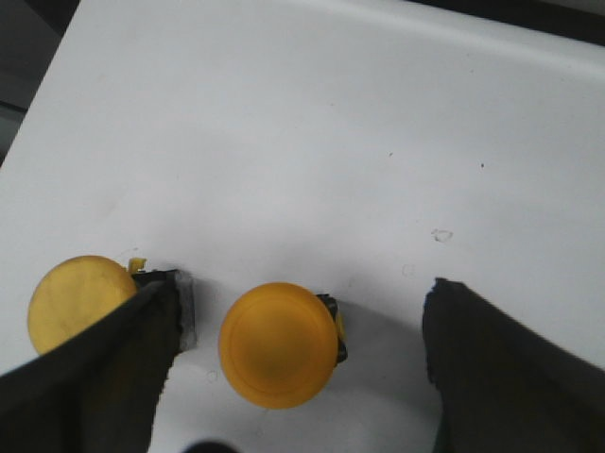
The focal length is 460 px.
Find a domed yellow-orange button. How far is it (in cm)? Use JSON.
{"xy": [278, 343], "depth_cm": 14.6}
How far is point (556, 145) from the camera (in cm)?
22.8
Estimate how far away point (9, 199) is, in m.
0.248
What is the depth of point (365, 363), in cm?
21.3
